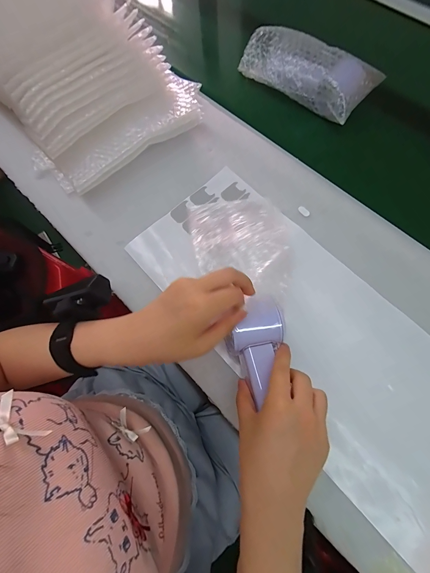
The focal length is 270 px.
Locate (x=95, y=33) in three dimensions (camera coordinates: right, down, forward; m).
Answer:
(-0.165, -0.351, 0.378)

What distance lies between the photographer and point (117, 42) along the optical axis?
1.277 ft

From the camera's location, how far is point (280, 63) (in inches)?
16.79

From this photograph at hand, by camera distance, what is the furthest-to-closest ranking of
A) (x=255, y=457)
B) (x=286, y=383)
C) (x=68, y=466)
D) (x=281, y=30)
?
1. (x=281, y=30)
2. (x=286, y=383)
3. (x=255, y=457)
4. (x=68, y=466)

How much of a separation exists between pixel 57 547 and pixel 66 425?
2.91 inches

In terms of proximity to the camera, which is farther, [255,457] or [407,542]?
[407,542]

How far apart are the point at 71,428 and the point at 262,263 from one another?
0.24 meters

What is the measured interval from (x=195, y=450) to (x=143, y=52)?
59.6 centimetres

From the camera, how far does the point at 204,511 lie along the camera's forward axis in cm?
37.9

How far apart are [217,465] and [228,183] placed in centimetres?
44.3

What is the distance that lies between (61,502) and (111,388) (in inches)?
10.35

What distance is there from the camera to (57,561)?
157 millimetres

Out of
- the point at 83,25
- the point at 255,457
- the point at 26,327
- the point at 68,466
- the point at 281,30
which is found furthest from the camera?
the point at 281,30

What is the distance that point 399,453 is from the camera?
0.28 metres

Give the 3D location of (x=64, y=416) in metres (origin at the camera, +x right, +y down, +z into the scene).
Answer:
(-0.122, 0.106, 0.222)

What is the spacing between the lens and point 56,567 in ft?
0.51

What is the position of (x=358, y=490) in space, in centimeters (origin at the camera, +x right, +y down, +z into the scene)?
(14.5, 20.5, 27.4)

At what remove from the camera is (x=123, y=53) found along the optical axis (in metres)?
0.39

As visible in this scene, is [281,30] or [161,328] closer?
[161,328]

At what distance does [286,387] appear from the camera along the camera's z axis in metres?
0.24

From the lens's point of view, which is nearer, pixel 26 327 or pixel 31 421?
pixel 31 421

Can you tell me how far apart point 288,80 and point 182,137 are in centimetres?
19.4

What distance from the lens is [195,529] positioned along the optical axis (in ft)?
1.20
